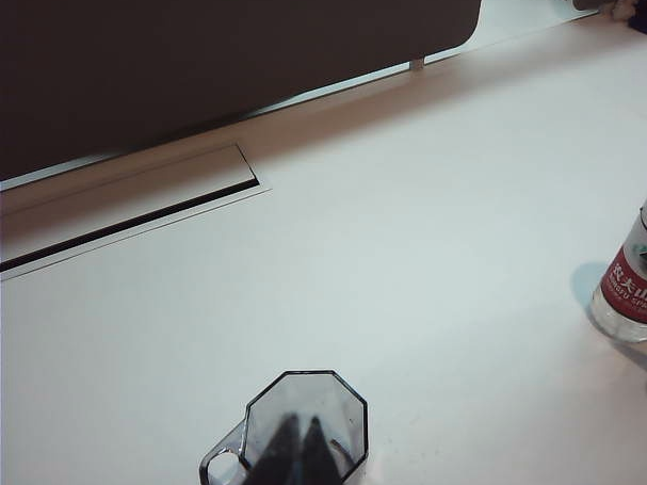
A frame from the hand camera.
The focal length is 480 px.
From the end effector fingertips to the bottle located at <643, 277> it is 37.9 cm.
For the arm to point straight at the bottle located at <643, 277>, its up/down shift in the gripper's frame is 13.4 cm down.
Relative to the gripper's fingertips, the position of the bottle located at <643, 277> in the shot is higher.
